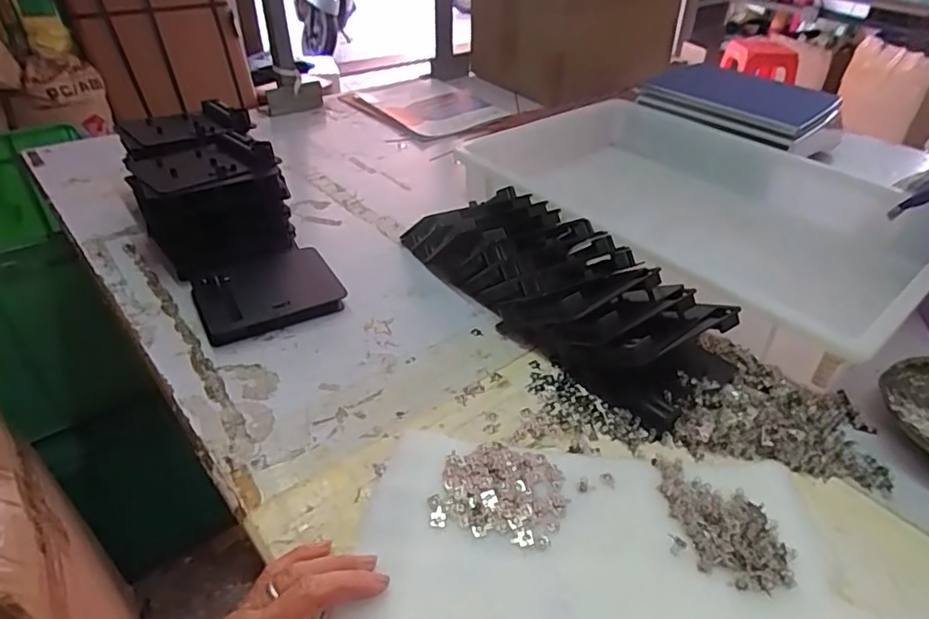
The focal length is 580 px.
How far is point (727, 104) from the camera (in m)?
0.93
